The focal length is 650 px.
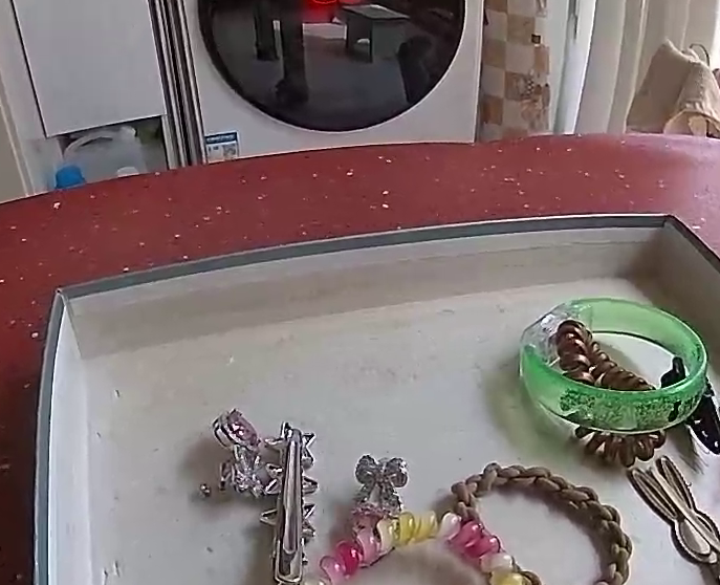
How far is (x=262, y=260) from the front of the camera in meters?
0.250

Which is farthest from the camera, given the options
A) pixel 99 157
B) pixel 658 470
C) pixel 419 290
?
pixel 99 157

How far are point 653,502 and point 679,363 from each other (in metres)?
0.053

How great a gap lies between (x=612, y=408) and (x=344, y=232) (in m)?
0.170

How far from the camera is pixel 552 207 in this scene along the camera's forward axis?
37.4 centimetres

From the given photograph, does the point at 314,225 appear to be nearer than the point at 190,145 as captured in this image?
Yes

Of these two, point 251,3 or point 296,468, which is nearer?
point 296,468

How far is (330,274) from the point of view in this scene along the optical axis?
263 millimetres

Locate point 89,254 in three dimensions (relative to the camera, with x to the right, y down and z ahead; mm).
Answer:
(-137, -23, 315)

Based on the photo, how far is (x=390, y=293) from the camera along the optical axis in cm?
27.6

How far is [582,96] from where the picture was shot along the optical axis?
4.196 ft

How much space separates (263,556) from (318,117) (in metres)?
1.140

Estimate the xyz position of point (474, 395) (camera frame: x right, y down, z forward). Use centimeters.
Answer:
(4.3, 3.7, 23.9)

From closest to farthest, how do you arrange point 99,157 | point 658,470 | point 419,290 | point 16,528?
1. point 16,528
2. point 658,470
3. point 419,290
4. point 99,157

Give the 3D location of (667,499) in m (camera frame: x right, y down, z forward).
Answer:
(0.112, 0.064, 0.203)

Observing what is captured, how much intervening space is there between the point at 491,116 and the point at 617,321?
1240mm

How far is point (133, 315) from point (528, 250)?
17.4 cm

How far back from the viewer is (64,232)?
1.091ft

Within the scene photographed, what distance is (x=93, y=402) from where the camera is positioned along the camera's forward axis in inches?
8.90

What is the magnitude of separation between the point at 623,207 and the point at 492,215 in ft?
0.324

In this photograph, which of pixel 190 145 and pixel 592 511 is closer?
pixel 592 511

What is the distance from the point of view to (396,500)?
18.6 cm

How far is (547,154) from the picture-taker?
0.435 m
